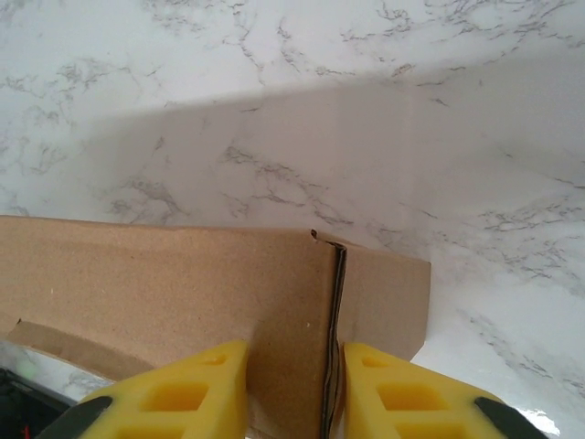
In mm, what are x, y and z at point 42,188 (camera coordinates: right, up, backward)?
(-303, 41, -433)

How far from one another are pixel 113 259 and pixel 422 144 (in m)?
0.187

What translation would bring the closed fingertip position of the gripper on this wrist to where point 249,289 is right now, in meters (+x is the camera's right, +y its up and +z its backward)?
(-0.013, 0.017, -0.007)

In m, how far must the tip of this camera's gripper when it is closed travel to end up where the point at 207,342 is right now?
0.027

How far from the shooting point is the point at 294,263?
95 mm

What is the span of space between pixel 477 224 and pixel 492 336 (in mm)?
65

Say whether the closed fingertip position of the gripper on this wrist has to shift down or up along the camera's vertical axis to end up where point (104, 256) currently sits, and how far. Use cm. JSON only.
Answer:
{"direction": "up", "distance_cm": 2.3}

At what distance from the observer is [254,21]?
0.291 meters

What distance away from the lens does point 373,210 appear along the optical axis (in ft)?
0.791

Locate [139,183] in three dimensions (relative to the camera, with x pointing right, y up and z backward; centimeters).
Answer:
(-15.0, 3.8, -35.1)

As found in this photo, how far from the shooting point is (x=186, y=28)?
1.071 feet

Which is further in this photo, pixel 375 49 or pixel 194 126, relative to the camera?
pixel 194 126

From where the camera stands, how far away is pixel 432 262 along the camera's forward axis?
22.2cm

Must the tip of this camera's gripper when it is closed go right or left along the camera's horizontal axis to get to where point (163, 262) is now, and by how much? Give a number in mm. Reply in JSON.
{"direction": "left", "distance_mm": 44}

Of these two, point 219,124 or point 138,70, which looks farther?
point 138,70

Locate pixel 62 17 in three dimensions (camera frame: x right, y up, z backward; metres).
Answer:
(-0.272, 0.242, -0.422)

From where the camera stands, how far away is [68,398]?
0.396 m

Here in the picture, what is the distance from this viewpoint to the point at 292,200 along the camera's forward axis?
0.270 metres

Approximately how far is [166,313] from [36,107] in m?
0.465

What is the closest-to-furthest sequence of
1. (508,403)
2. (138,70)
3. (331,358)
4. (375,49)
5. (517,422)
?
(517,422), (331,358), (508,403), (375,49), (138,70)

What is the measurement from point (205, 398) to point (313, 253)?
4.4cm

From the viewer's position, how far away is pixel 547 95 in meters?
0.197

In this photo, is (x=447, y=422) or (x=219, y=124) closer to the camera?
(x=447, y=422)

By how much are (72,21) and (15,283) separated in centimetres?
37.9

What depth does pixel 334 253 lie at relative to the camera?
0.304 ft

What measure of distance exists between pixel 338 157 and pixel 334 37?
0.289 feet

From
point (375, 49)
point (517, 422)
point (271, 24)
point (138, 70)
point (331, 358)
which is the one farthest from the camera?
point (138, 70)
